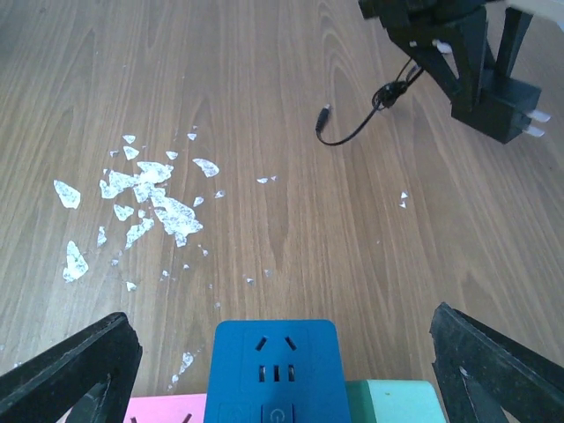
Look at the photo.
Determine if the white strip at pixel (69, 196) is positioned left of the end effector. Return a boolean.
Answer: True
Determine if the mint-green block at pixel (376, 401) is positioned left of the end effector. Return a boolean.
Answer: False
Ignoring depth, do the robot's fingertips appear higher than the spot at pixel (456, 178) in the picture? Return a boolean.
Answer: False
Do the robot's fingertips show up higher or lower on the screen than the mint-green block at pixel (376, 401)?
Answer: Higher
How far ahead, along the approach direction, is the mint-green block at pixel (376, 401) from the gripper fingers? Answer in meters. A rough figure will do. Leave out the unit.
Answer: 0.03
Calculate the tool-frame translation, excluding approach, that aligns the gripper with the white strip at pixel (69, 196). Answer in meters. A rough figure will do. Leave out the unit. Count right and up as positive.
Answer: [-0.18, -0.04]
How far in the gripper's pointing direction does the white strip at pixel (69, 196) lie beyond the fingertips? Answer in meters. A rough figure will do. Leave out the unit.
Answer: 0.20
